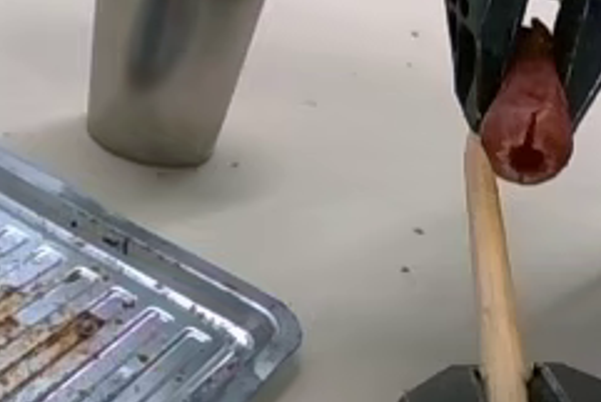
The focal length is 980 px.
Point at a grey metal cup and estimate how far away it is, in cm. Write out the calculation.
Pixel: (185, 18)
Edge pixels: (93, 17), (255, 26)
Size in the image = √((255 − 93)² + (26 − 17)²) = 162 px
Actual size ≈ 5.5 cm
Depth = focal length × actual size / size in the image = 980 × 5.5 / 162 = 33.3 cm
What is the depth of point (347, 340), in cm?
31.1
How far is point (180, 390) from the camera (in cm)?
26.4
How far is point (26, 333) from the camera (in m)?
0.261
